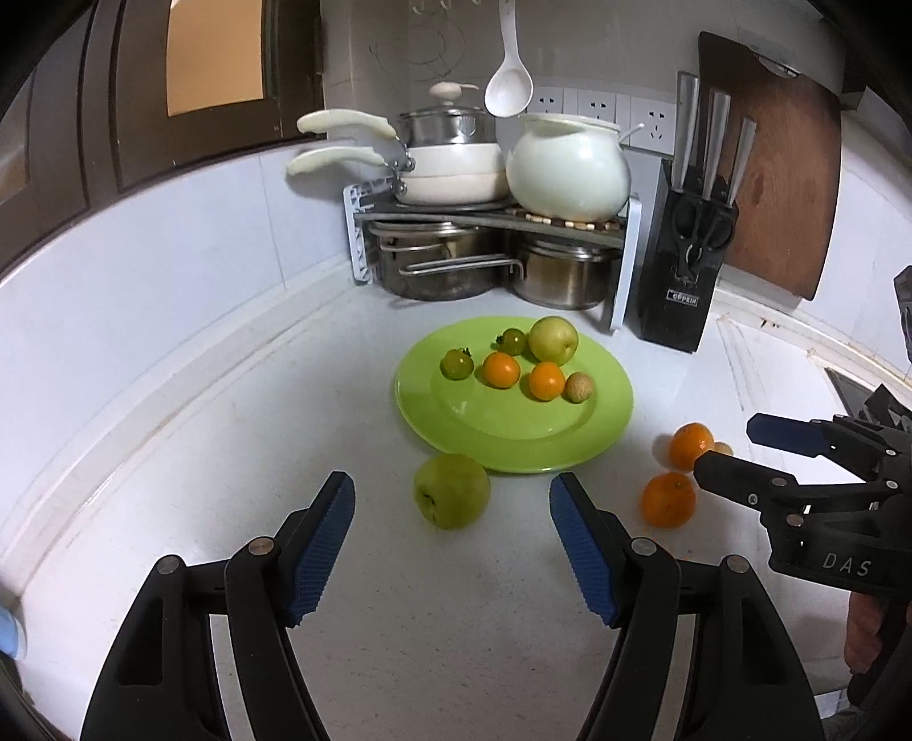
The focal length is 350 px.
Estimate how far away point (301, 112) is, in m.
0.392
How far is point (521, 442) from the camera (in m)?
0.273
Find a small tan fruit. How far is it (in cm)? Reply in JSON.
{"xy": [579, 386], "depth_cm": 29.8}
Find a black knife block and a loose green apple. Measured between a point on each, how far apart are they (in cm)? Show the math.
Black knife block: pixel (672, 321), depth ≈ 36.9 cm
Loose green apple: pixel (452, 491), depth ≈ 20.1 cm
Offset across the image ≈ 30.8 cm
Depth offset = 36.9 - 20.1 = 16.8 cm
Total distance = √(offset across the image² + depth offset²) = √(30.8² + 16.8²) = 35.1 cm
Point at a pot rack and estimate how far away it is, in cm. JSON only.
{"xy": [484, 218], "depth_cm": 38.7}
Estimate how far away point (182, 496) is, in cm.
23.2
